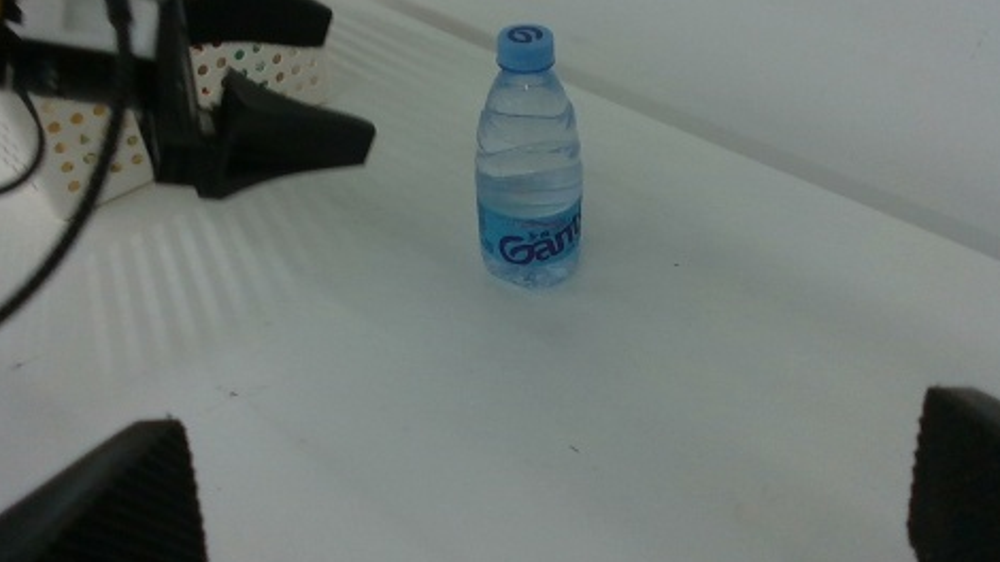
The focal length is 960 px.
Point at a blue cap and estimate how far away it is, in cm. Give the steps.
Pixel: (524, 39)
Edges: (498, 47), (552, 47)
Size in pixels = 552 - 498 = 54 px
True size ≈ 2.9 cm
Distance = focal length × true size / size in pixels = 960 × 2.9 / 54 = 51.6 cm
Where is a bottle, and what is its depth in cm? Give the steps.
Pixel: (528, 164)
Edges: (529, 26), (529, 286)
Size in pixels = 286 - 26 = 260 px
True size ≈ 16.2 cm
Distance = focal length × true size / size in pixels = 960 × 16.2 / 260 = 59.8 cm
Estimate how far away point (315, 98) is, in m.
0.79
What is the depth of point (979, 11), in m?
0.61
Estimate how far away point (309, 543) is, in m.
0.46
